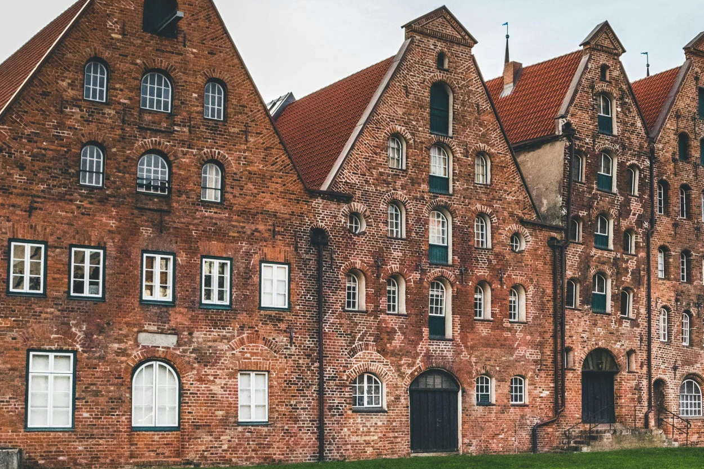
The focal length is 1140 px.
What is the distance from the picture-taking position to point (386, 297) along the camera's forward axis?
3561 cm

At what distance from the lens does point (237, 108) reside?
32.7 m

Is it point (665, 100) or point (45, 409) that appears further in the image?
point (665, 100)

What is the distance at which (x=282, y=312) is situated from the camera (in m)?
32.8

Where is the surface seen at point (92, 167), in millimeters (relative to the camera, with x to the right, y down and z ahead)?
(-6723, -1742, 30128)

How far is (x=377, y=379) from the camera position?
115 ft

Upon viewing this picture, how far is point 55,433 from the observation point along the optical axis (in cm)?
2838

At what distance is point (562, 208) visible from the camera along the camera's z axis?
4042 cm

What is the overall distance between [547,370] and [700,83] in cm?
1511

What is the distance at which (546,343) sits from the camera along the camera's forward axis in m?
39.3

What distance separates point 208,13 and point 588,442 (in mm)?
19446

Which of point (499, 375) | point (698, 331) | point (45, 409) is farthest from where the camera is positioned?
point (698, 331)

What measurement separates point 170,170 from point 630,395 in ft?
66.2

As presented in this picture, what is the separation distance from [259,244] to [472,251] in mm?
8303

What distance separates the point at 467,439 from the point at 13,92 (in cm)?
1739

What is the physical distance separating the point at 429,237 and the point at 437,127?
377cm

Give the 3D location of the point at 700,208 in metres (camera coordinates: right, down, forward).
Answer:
(14.14, -1.04, 45.79)

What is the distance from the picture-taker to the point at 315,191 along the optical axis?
34.0 m

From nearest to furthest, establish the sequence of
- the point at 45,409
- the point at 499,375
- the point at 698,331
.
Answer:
the point at 45,409 < the point at 499,375 < the point at 698,331

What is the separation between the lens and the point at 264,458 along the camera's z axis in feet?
104

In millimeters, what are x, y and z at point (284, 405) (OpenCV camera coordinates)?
(-1904, 4842, 32504)

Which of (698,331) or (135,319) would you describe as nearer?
(135,319)
